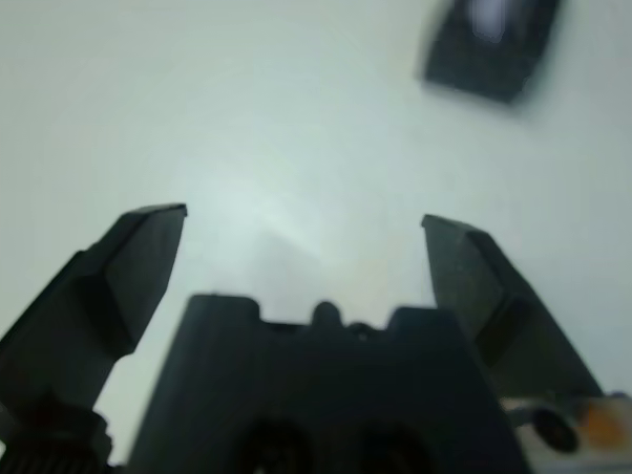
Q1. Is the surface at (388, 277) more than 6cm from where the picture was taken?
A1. Yep.

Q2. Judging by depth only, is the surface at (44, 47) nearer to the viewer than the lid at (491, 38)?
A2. Nope.

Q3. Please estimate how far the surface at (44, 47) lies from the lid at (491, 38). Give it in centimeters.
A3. Roughly 29.7cm in a straight line.

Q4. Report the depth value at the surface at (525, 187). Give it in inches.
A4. Roughly 5.8in.

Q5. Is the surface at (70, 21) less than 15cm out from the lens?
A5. Nope.

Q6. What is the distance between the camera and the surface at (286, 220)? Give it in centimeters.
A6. The surface at (286, 220) sits about 15.4cm away.

